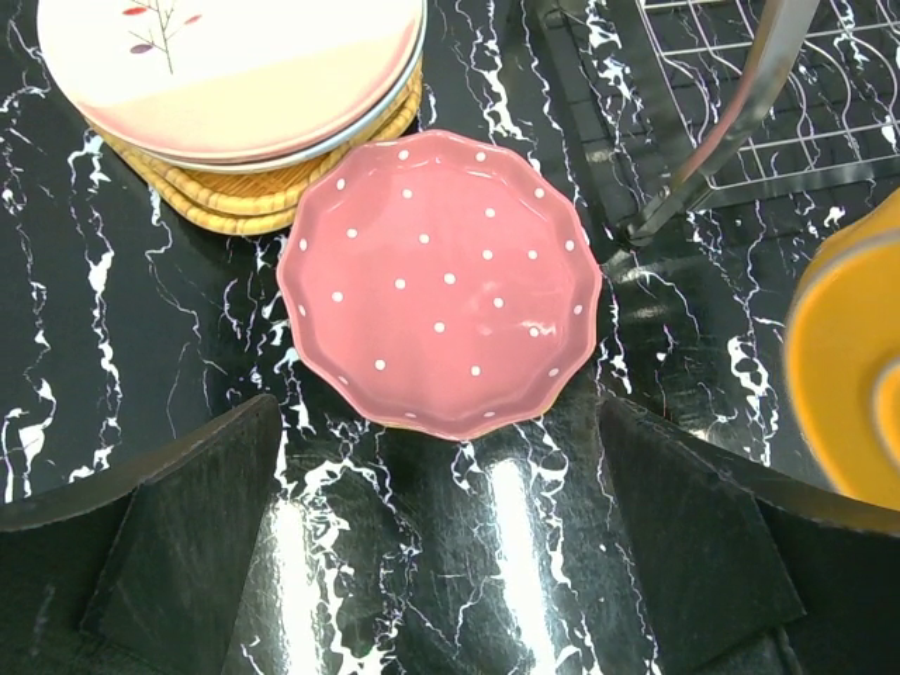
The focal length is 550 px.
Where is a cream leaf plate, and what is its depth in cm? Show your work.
Position in the image: (231, 62)
Opposite edges: (59, 87), (402, 87)
Span in the image = 402 - 59 = 343 px
Real span: about 18.0 cm
Distance from the camera = focal length * real span / span in the image = 550 * 18.0 / 343 = 28.9 cm
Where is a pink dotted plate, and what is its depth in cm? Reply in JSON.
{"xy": [440, 281], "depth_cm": 34.4}
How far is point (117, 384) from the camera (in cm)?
33.7
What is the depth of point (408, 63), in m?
0.305
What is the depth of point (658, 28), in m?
0.448
